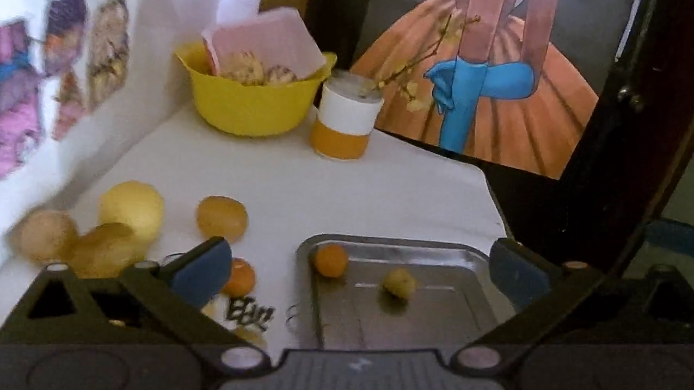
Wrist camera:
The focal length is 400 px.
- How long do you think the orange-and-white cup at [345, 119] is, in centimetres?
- 11.6 cm
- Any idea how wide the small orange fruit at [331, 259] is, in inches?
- 1.2 in
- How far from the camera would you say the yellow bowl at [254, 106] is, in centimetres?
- 47.6 cm
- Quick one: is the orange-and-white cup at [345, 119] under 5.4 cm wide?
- No
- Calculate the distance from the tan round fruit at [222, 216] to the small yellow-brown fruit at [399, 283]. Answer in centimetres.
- 16.6 cm
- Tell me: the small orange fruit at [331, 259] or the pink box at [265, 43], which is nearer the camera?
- The small orange fruit
